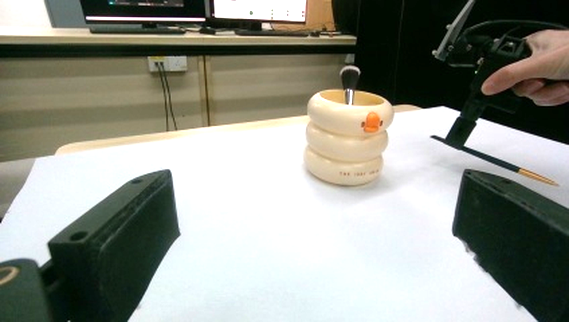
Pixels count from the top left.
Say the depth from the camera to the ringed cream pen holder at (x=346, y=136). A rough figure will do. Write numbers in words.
Thirty-two centimetres.
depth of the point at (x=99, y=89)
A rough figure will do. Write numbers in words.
One hundred twenty-eight centimetres.
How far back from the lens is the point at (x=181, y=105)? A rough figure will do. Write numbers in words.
One hundred forty-seven centimetres.
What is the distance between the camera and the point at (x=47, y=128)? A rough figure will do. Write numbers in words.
One hundred twenty-four centimetres.
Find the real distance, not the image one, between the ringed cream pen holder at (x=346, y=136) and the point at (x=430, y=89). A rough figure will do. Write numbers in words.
One hundred thirty centimetres.
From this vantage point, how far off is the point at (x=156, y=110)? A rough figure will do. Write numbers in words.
One hundred forty-two centimetres.
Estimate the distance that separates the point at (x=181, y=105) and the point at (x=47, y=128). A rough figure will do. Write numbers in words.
Fifty-seven centimetres.
